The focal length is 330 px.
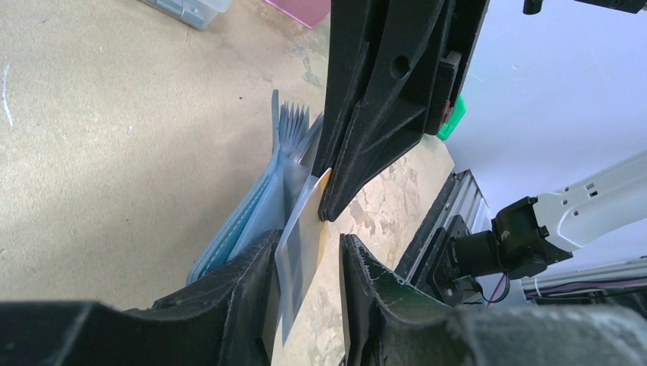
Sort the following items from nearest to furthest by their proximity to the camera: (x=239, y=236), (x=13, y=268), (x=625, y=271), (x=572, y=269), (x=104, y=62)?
(x=239, y=236) → (x=13, y=268) → (x=104, y=62) → (x=625, y=271) → (x=572, y=269)

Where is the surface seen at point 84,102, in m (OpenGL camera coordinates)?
(-0.149, 0.050, -0.199)

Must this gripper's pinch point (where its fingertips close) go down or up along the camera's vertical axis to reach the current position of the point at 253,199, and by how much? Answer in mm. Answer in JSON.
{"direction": "up", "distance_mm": 18}

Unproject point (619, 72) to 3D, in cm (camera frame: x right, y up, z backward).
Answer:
(49.6, 19.0, -55.3)

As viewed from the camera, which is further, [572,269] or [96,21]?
[572,269]

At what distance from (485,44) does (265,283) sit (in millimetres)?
697

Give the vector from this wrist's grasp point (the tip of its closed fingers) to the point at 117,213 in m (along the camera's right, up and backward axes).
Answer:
(-0.117, 0.008, -0.044)

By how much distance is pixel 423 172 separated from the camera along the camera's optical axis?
22.14 inches

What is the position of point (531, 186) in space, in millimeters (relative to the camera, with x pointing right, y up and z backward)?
(433, -4, -695)

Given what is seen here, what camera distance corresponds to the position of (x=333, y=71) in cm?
15.2

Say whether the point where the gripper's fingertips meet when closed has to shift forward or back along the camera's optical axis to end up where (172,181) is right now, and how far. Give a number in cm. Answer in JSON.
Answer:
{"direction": "forward", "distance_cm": 7.6}

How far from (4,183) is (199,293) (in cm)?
15.5

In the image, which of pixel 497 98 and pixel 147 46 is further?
pixel 497 98

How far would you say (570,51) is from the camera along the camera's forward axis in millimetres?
576

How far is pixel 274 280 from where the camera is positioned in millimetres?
120

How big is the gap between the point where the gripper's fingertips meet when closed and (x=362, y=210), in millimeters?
241

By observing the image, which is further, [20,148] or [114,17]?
[114,17]

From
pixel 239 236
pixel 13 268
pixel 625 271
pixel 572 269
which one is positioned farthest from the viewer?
pixel 572 269

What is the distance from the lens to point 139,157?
0.213 metres

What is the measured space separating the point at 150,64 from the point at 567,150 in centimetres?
71.6

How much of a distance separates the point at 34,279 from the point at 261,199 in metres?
0.121

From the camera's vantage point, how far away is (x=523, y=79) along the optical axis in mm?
627

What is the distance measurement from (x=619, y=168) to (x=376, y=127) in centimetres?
34.1

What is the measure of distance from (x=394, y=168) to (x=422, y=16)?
364mm

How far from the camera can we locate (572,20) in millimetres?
560

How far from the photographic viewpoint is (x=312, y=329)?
0.889 feet

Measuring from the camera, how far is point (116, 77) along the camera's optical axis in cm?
21.9
